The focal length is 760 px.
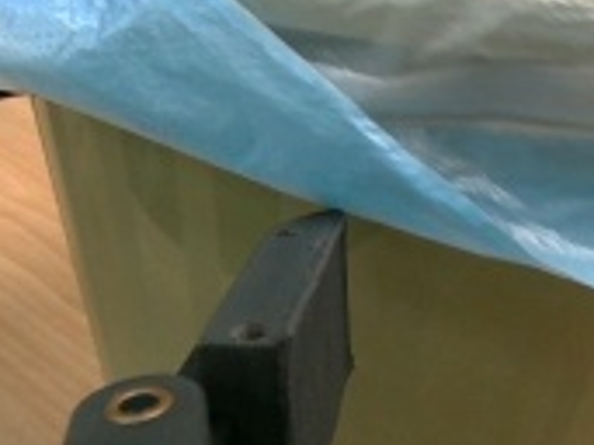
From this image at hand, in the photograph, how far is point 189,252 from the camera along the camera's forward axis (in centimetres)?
14.7

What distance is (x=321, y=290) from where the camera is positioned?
0.276 ft

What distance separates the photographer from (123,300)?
181 millimetres

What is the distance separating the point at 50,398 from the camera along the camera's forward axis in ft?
1.011

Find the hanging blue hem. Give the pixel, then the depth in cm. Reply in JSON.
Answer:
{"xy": [411, 182], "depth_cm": 9.2}

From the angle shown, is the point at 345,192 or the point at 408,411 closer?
the point at 345,192

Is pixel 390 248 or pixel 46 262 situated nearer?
pixel 390 248

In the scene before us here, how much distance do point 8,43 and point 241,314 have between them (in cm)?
4.6

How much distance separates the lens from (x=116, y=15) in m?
0.094

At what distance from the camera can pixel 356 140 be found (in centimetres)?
9.2

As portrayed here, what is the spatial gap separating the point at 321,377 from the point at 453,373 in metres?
0.065

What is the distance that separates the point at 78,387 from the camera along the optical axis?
313 mm

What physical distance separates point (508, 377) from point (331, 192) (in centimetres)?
6.8

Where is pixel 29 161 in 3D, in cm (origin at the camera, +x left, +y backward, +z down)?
(14.8, -46.8, -3.5)

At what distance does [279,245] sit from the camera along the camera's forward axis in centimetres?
9.2

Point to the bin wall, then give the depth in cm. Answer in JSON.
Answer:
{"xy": [498, 418], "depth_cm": 15.0}

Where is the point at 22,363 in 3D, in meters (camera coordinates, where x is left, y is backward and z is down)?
(0.105, -0.325, 0.056)

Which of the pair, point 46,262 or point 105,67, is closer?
point 105,67
